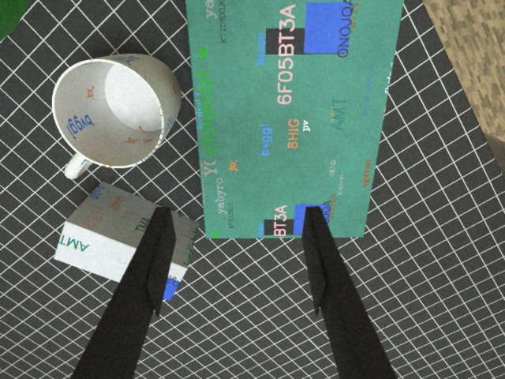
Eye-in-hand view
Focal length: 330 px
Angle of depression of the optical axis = 63°
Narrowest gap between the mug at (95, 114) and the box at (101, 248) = 3 centimetres
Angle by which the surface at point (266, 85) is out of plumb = 90°
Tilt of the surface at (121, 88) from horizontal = 0°
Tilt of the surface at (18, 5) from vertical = 8°
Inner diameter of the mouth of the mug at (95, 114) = 7 centimetres
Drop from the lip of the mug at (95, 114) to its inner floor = 8 centimetres
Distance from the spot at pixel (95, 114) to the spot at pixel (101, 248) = 11 centimetres
